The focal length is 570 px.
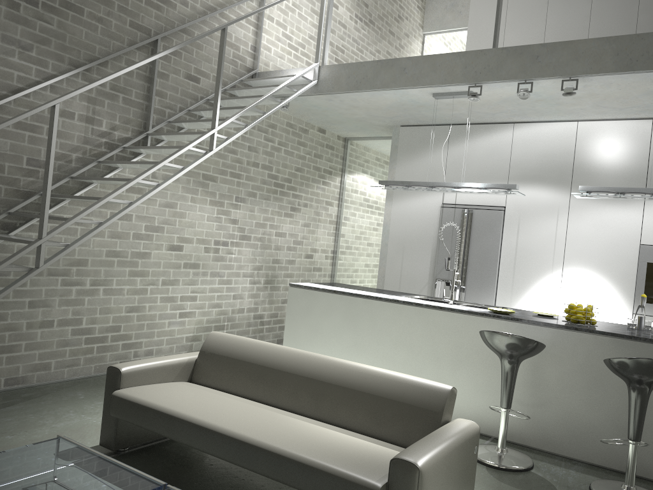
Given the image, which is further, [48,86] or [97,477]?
[48,86]

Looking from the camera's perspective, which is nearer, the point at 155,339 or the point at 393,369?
the point at 393,369

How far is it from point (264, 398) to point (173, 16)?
3.92m

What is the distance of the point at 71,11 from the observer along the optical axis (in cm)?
465

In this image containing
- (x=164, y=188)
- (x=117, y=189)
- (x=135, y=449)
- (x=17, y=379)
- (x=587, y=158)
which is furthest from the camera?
(x=587, y=158)

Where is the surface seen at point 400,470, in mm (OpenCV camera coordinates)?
(314, 954, 2394)

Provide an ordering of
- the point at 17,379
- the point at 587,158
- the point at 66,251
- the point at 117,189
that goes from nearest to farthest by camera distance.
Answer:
the point at 66,251 → the point at 117,189 → the point at 17,379 → the point at 587,158

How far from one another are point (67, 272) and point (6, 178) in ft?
3.03

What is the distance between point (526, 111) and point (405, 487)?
15.2 ft

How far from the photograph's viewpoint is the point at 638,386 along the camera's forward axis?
350 cm

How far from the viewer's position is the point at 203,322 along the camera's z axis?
6.23m

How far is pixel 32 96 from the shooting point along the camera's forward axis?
4438mm

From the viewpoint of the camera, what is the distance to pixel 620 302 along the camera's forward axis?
5749mm

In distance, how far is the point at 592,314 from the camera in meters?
4.41

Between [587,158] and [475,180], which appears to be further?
[475,180]

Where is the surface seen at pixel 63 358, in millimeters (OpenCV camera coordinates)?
(-2260, 972, 4858)

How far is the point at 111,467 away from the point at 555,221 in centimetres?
508

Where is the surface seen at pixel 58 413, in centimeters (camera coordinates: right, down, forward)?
(-192, 121, 406)

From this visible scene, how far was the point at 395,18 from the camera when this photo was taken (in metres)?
9.38

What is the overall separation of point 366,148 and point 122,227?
159 inches

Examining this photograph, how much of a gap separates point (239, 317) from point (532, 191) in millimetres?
3659

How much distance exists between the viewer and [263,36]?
6663mm

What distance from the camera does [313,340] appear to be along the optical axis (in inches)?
215
